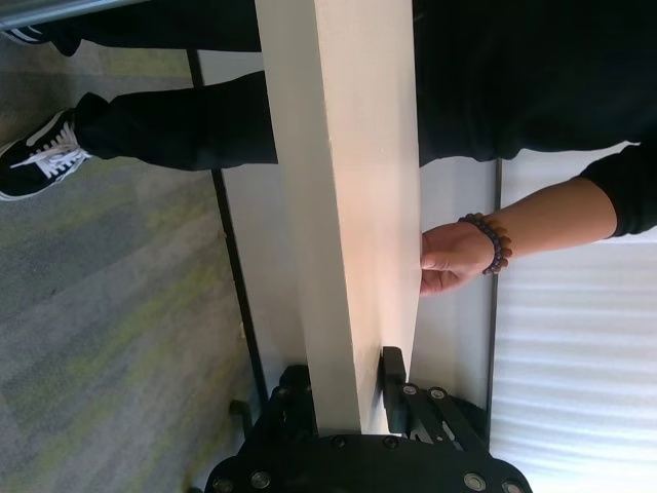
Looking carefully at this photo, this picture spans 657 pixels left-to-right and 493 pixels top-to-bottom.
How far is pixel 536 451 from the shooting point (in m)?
1.57

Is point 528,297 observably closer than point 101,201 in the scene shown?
No

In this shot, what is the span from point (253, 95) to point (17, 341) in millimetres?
678

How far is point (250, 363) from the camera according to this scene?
5.913 ft

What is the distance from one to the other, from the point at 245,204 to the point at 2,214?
83.4 cm

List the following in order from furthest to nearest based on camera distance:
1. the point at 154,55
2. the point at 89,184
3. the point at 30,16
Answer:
1. the point at 154,55
2. the point at 89,184
3. the point at 30,16

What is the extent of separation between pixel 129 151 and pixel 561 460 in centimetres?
181.2

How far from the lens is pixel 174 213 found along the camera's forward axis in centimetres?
129.7

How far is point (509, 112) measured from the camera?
1.843 ft

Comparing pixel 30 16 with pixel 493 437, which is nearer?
pixel 30 16

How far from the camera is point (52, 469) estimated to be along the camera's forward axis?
2.870 ft

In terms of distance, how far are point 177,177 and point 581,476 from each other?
1863 mm

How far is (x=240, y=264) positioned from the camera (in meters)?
1.65

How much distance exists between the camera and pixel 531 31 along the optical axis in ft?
1.64

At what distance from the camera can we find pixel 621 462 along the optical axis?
58.69 inches

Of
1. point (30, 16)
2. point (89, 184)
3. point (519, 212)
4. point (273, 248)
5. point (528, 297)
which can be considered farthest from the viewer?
point (273, 248)

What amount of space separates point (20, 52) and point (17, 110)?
0.394ft

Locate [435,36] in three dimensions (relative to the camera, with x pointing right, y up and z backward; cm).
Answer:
(14.6, 29.0, -54.8)

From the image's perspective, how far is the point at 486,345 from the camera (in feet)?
4.91

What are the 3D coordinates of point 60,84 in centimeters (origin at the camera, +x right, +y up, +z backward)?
(-60.6, 37.0, -90.4)

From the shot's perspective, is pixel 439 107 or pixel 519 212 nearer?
pixel 519 212

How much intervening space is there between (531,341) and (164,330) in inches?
48.70

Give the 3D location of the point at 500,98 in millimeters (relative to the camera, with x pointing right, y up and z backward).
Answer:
(238, 209, -556)
